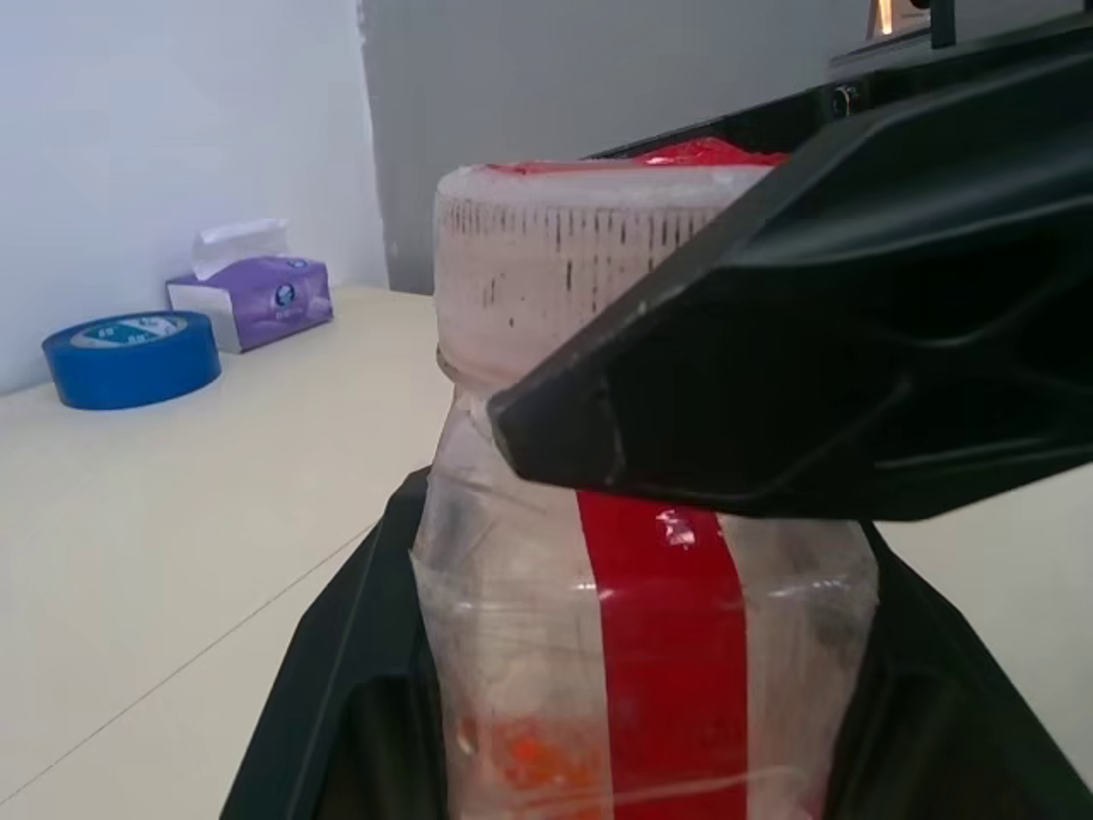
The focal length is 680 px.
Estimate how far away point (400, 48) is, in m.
0.76
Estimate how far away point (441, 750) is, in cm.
6.4
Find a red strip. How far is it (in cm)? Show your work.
Position in the image: (658, 634)
Edge pixels: (605, 663), (744, 646)
Size in pixels = √((744 - 605)² + (663 - 646)²) = 140 px
Real size ≈ 1.2 cm
Distance from the camera = focal length · real size / size in pixels = 680 · 1.2 / 140 = 5.8 cm
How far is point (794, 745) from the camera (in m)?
0.06
